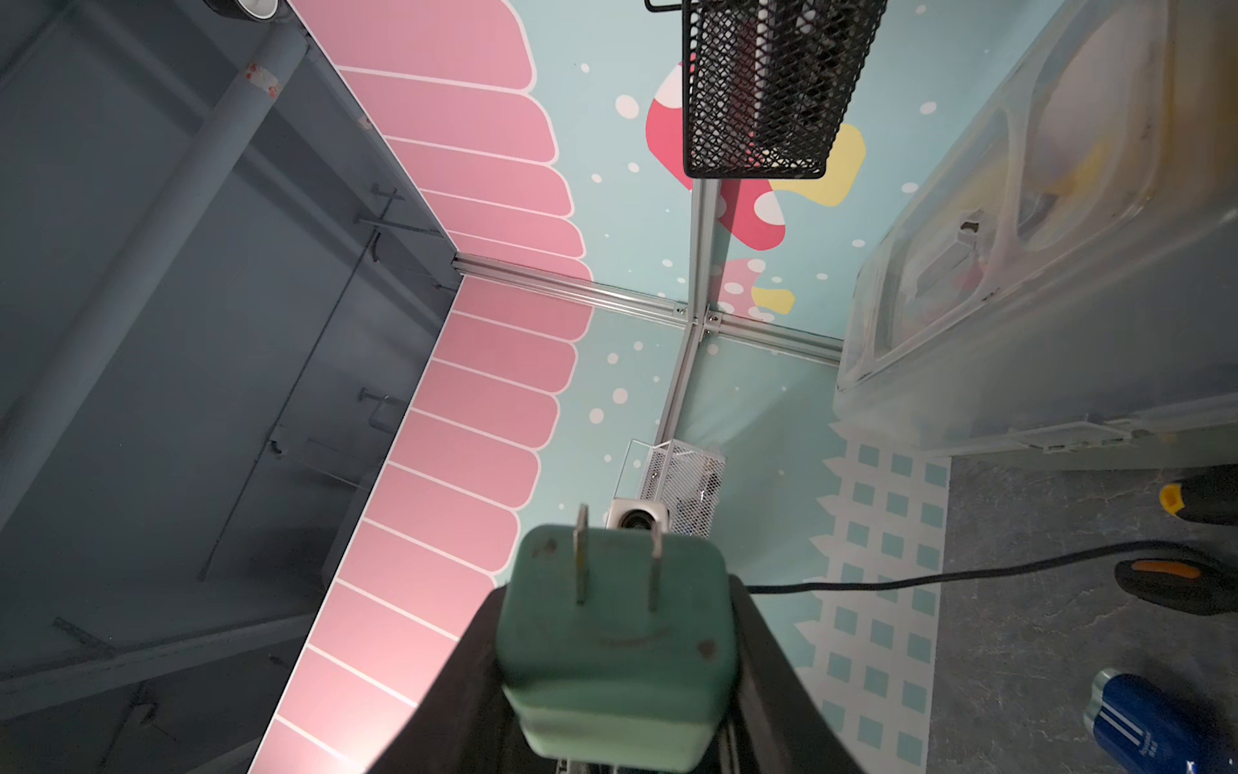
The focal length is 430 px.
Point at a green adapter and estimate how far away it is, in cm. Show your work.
Pixel: (616, 622)
Endpoints: (499, 615), (736, 674)
Apparent span = sqrt((736 - 499)^2 + (674 - 615)^2) = 244 px
Real span: about 4.1 cm
Distance = focal length * real span / apparent span = 430 * 4.1 / 244 = 7.2 cm
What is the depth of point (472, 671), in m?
0.07
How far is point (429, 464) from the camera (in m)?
0.85
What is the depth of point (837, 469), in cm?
72.9
